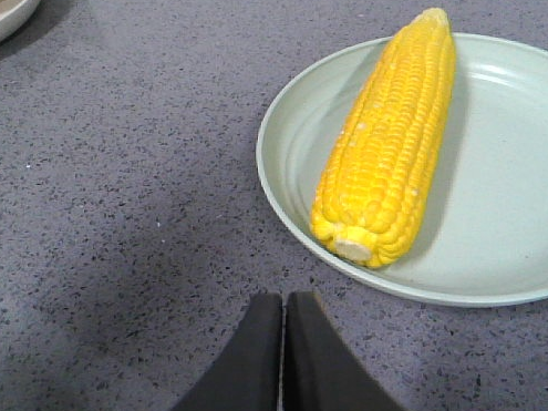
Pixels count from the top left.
So how far away from us is the corn at column 378, row 174 in this picture?
Answer:
0.250 metres.
need width of the corn at column 378, row 174
Answer:
It's about 0.048 metres across.
How far from the camera would you say the green plate at column 533, row 213 is?
Answer:
Depth: 0.278 metres.
So how far is the green plate at column 533, row 213 from the corn at column 378, row 174?
Answer:
About 0.088 metres, straight-line.
